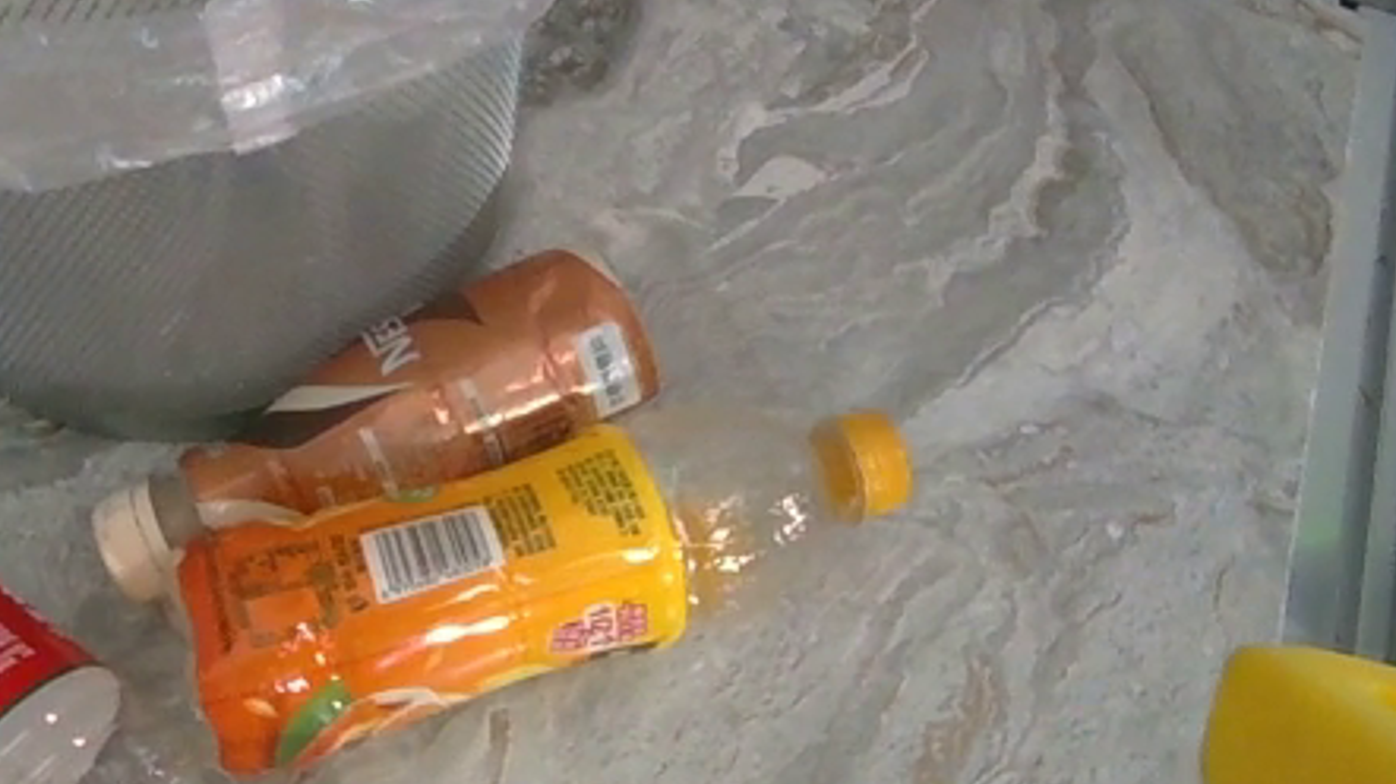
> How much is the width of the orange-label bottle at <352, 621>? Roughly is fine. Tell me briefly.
Around 5 centimeters across.
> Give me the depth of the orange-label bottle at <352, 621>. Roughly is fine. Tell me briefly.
Around 30 centimeters.
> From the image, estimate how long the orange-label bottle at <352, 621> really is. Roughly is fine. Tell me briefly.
Around 12 centimeters long.
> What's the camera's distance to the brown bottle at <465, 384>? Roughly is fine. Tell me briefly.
Around 35 centimeters.
